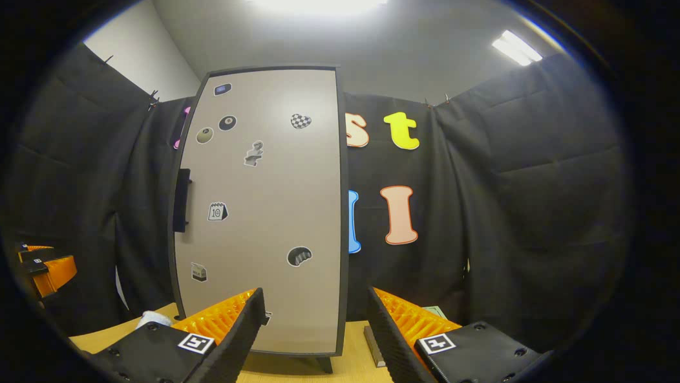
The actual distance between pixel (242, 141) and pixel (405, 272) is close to 925mm.
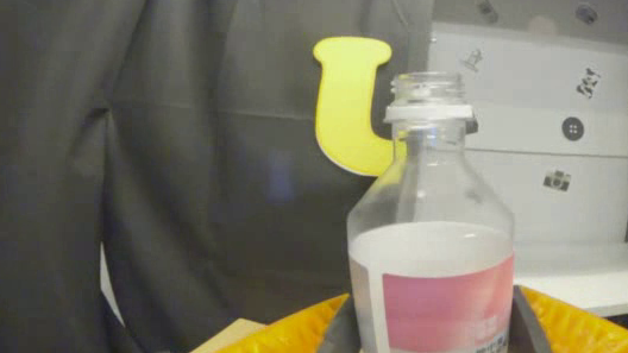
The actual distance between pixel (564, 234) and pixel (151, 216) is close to 875mm.
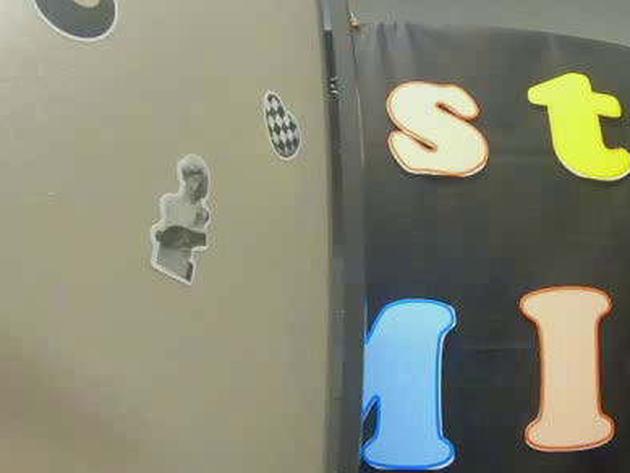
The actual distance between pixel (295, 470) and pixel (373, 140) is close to 707mm.
